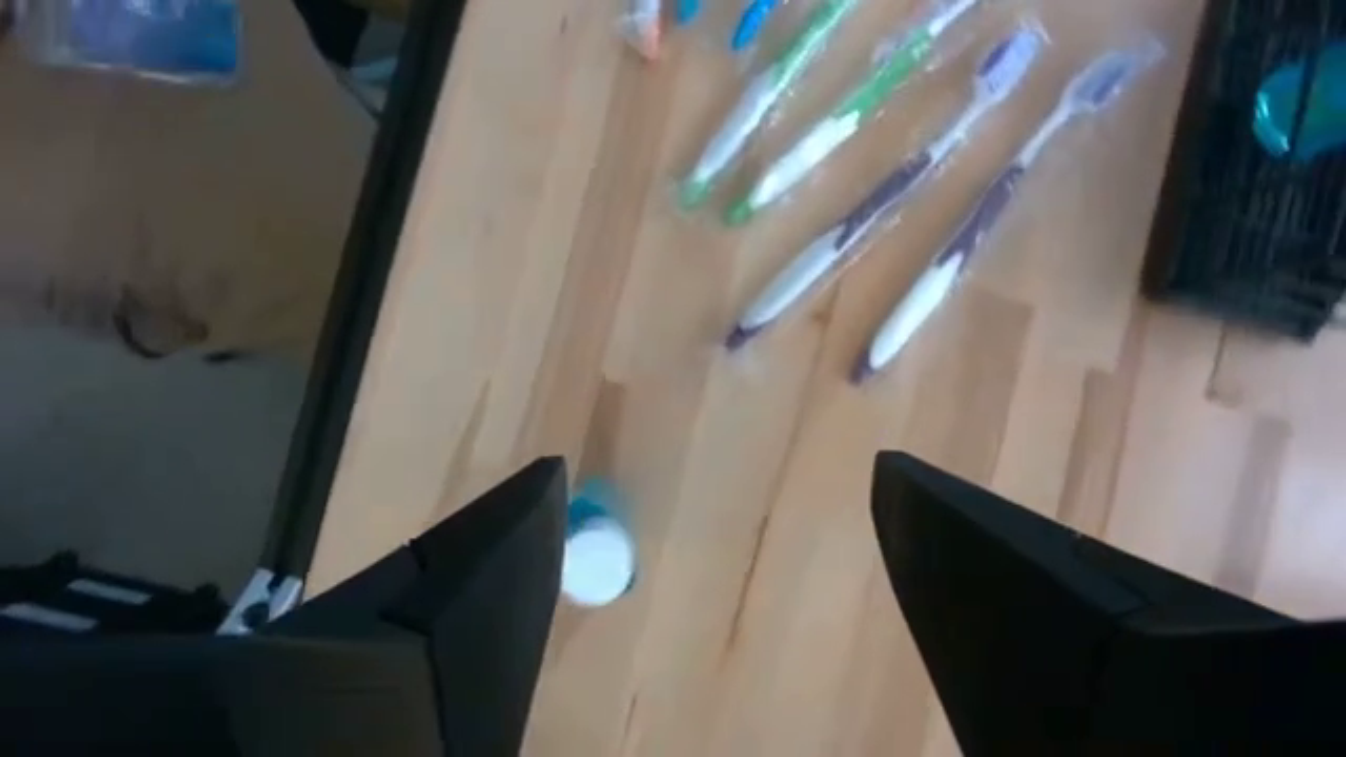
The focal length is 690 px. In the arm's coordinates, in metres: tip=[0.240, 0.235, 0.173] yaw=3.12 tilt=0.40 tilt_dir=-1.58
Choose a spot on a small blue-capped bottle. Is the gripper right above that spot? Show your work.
Small blue-capped bottle: pixel (594, 556)
Where the gripper would land: (697, 433)
Error right in the picture ≈ -0.033 m
Error up in the picture ≈ -0.032 m
Picture right, in the arm's axes = (cos(yaw), sin(yaw)) = (cos(3.12), sin(3.12)) = (-1.000, 0.022)
Picture up, in the arm's axes = (-sin(yaw), cos(yaw)) = (-0.022, -1.000)
Move = error right · picture right + error up · picture up = -0.033 · (-1.000, 0.022) + (-0.032) · (-0.022, -1.000) = (0.034, 0.031) m
New position = tip + move = (0.240, 0.235) + (0.034, 0.031) = (0.274, 0.266) m
Distance to move = √(0.034² + 0.031²) = 0.046 m
Lined up (within 0.02 m)? 0.046 ≥ 0.02, so no
